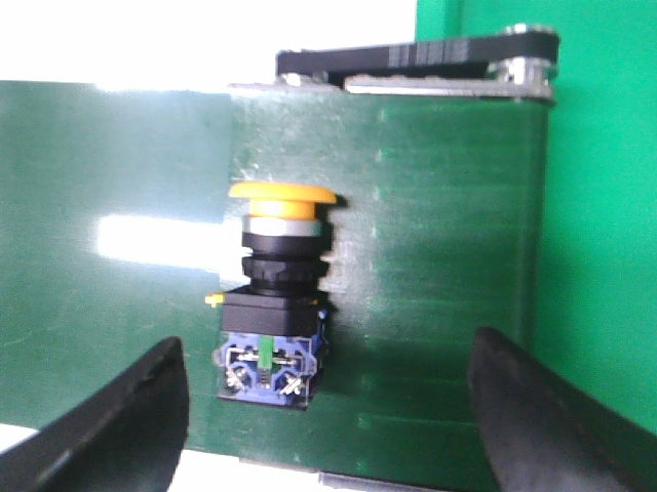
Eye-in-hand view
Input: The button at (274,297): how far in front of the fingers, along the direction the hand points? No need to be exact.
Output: 0.06 m
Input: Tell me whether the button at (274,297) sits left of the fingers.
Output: yep
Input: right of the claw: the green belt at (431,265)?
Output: yep
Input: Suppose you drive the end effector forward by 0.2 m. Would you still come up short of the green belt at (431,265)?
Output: nope
